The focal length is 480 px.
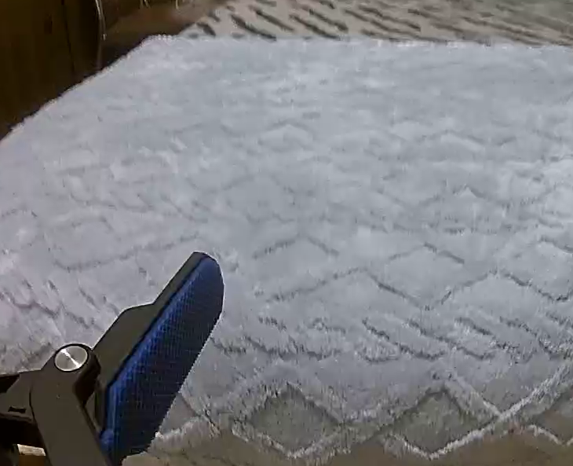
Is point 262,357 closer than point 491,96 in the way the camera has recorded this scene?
Yes

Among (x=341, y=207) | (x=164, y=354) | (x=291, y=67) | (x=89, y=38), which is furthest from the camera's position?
(x=89, y=38)

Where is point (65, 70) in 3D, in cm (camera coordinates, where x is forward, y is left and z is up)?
(152.0, 81.1, 50.3)

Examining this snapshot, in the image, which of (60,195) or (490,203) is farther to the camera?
(60,195)

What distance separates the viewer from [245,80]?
70.3 centimetres

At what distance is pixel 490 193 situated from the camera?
420 millimetres

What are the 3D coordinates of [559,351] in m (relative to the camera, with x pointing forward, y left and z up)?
(0.282, -0.174, -0.089)

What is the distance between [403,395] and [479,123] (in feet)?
1.23

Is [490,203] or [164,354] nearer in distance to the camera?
[164,354]

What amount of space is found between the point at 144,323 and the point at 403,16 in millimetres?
1192

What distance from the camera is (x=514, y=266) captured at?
338 millimetres

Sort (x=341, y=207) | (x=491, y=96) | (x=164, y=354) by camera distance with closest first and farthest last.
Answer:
(x=164, y=354), (x=341, y=207), (x=491, y=96)

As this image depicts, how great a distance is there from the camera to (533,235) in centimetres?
36.0

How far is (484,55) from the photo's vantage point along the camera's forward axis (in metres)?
0.75

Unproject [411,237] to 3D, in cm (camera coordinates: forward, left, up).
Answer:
(38.2, -10.0, -0.5)

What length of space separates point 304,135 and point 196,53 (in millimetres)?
406

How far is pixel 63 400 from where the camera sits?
0.246ft

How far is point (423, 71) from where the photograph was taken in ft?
2.31

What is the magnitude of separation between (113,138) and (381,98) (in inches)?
14.10

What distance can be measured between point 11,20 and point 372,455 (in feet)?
4.88

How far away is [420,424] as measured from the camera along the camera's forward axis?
295mm

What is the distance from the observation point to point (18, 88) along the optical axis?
1.32 m

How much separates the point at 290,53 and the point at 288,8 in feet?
1.81
